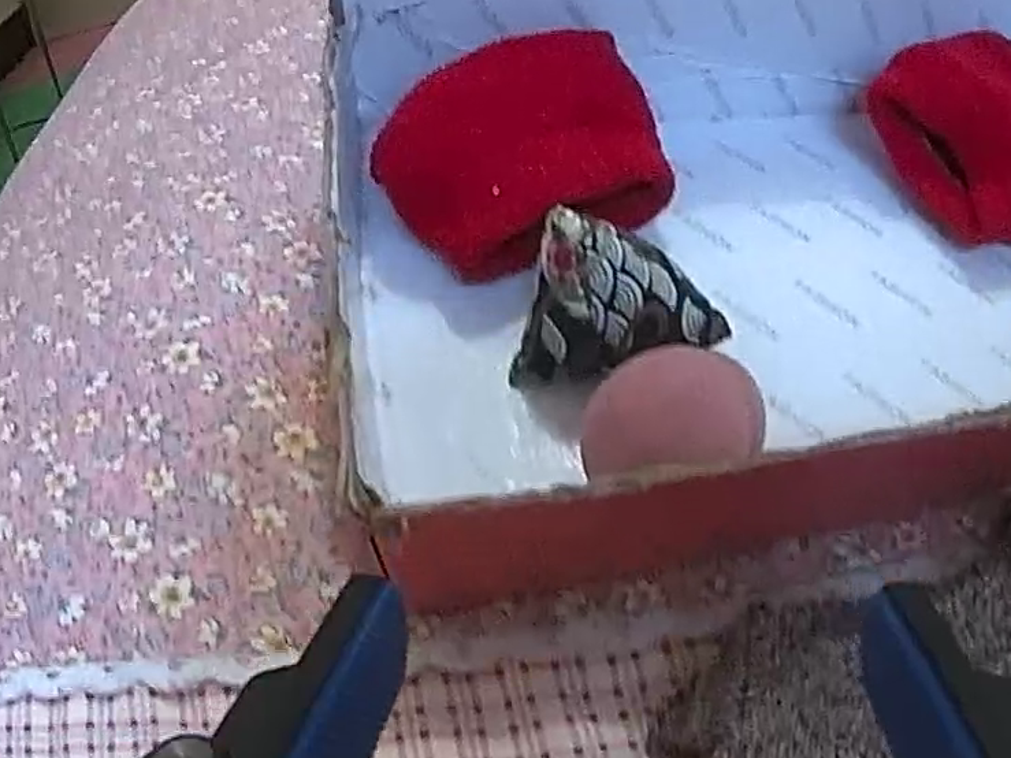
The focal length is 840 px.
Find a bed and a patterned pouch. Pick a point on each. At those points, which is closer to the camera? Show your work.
Bed: at (118, 316), depth ≈ 22.0 cm
Patterned pouch: at (617, 316), depth ≈ 19.3 cm
Comparison: 19.3 < 22.0
Answer: patterned pouch
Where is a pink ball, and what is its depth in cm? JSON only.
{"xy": [672, 419], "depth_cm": 16.9}
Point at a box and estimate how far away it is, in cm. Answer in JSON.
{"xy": [802, 521], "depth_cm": 18.7}
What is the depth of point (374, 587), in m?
0.106
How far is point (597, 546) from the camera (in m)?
0.167
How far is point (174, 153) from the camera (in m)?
0.278
